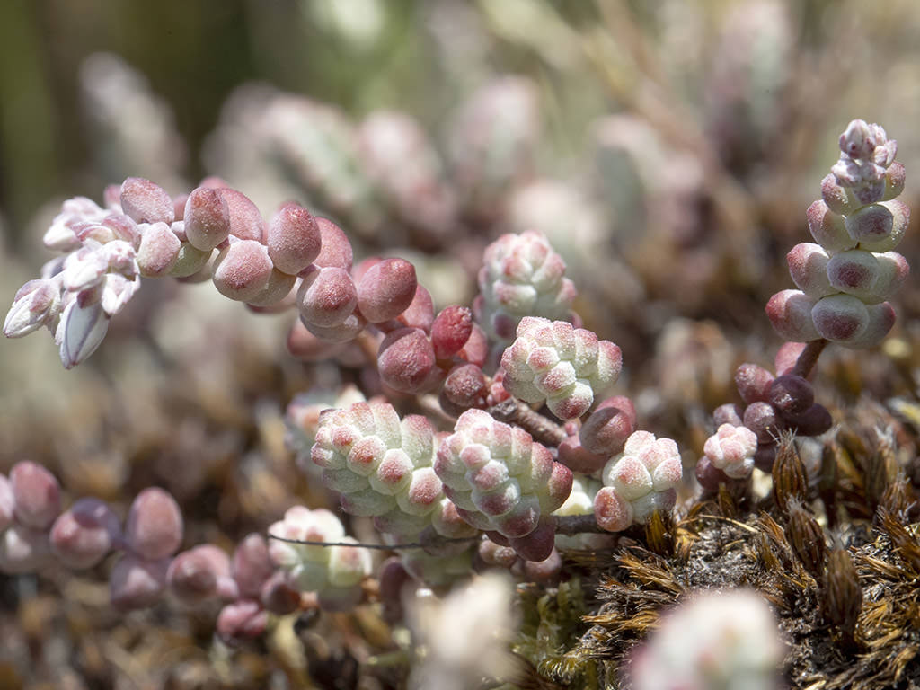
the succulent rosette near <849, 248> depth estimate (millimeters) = 82
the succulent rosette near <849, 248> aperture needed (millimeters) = 7
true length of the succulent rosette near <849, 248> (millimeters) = 13
